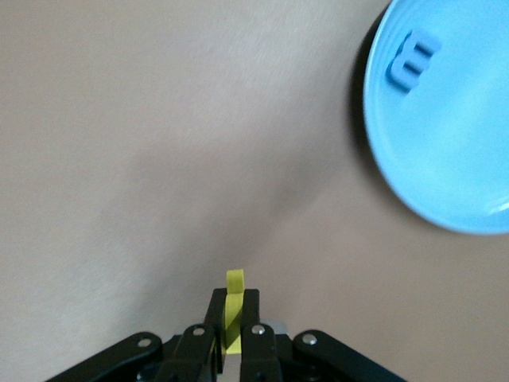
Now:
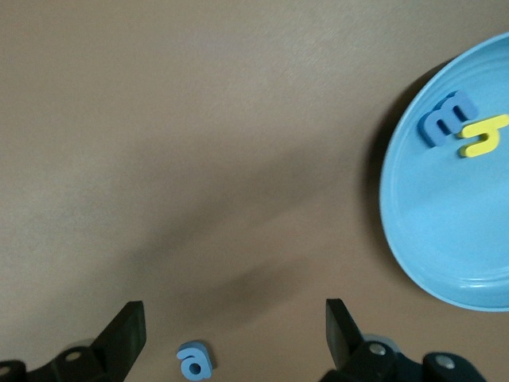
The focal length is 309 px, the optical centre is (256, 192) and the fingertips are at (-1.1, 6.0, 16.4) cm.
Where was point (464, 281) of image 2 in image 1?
[492, 204]
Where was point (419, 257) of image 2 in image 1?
[439, 198]
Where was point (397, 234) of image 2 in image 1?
[407, 185]
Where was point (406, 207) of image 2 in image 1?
[407, 157]
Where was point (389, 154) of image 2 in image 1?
[368, 112]
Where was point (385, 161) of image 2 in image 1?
[367, 121]
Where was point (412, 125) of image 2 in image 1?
[380, 77]
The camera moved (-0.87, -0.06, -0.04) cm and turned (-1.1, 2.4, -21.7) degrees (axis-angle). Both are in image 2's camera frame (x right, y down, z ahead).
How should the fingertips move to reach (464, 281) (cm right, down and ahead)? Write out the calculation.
In image 1: (492, 204)
Lens distortion: small, but the shift is too small to rely on once the turn is undone
Depth by eye ~ 23.9 cm
Right of the camera ~ 16.4 cm
Down from the camera ~ 7.0 cm
Offset = (right, down, depth) - fingertips = (16.4, 7.0, 23.9) - (-1.1, 6.0, 16.4) = (17.5, 1.0, 7.5) cm
Between the fingers? no
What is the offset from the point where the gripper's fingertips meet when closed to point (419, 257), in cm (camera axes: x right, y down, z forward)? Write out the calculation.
In image 1: (439, 198)
Lens distortion: small
With the camera's turn undone = (439, 198) rotated by (1.1, -2.4, 21.7) degrees = (408, 255)
Shift in x = 408 - 419 = -11 px
Pixels from centre = 408 - 256 = 152 px
Depth = (focal length * move right - pixels from centre * move ahead) / shift = (309 * (-0.87) - 152 * (-0.04)) / (-11) = (-268.83 - (-6.08)) / (-11) = -262.75 / (-11) = 23.9 cm
Right of the camera ~ 12.8 cm
Down from the camera ~ 5.1 cm
Offset = (right, down, depth) - fingertips = (12.8, 5.1, 23.9) - (-1.1, 6.0, 16.4) = (13.9, -0.9, 7.5) cm
Between the fingers? no
